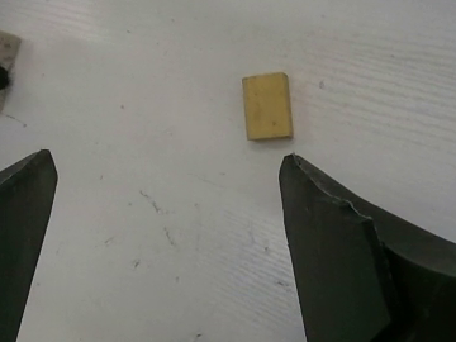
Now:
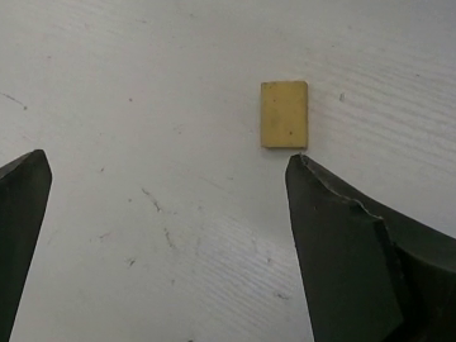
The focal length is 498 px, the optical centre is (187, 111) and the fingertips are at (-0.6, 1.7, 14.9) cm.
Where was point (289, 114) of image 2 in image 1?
[271, 106]
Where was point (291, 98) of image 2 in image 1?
[273, 90]
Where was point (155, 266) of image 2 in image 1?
[158, 265]
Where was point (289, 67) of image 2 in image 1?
[268, 61]
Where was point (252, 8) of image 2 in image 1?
[229, 7]
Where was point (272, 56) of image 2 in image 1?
[252, 51]
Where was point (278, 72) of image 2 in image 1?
[257, 67]
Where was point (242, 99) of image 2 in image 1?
[226, 96]
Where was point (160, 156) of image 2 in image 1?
[154, 159]
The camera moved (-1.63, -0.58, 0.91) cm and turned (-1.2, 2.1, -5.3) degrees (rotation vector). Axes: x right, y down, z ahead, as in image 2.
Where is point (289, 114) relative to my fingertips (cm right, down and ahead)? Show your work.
In image 1: (271, 106)
Lens distortion: small
Without the rotation = (271, 106) rotated by (1.2, -2.1, 5.3) degrees = (253, 103)
Disparity in x = 253 − 289 = -36 px
Pixels from centre = 253 − 187 = 66 px
Depth = (focal length × move right − pixels from centre × move ahead) / disparity = (498 × (-1.63) − 66 × 0.91) / (-36) = (-811.74 − 60.06) / (-36) = -871.8 / (-36) = 24.2 cm
Right of the camera = (x − centre x) × depth / focal length = (289 − 187) × 24.2 / 498 = 5.0 cm
Down from the camera = (y − centre y) × depth / focal length = (114 − 111) × 24.2 / 498 = 0.1 cm
Offset = (right, down, depth) − fingertips = (5.0, 0.1, 24.2) − (-0.6, 1.7, 14.9) = (5.6, -1.6, 9.3) cm
Would the fingertips close on that exact spot? no
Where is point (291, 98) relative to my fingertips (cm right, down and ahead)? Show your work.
In image 1: (273, 90)
Lens distortion: small
Without the rotation = (273, 90) rotated by (1.2, -2.1, 5.3) degrees = (256, 87)
Disparity in x = 256 − 291 = -35 px
Pixels from centre = 256 − 187 = 69 px
Depth = (focal length × move right − pixels from centre × move ahead) / disparity = (498 × (-1.63) − 69 × 0.91) / (-35) = (-811.74 − 62.79) / (-35) = -874.53 / (-35) = 25.0 cm
Right of the camera = (x − centre x) × depth / focal length = (291 − 187) × 25.0 / 498 = 5.2 cm
Down from the camera = (y − centre y) × depth / focal length = (98 − 111) × 25.0 / 498 = -0.7 cm
Offset = (right, down, depth) − fingertips = (5.2, -0.7, 25.0) − (-0.6, 1.7, 14.9) = (5.8, -2.4, 10.1) cm
Would the fingertips close on that exact spot? no
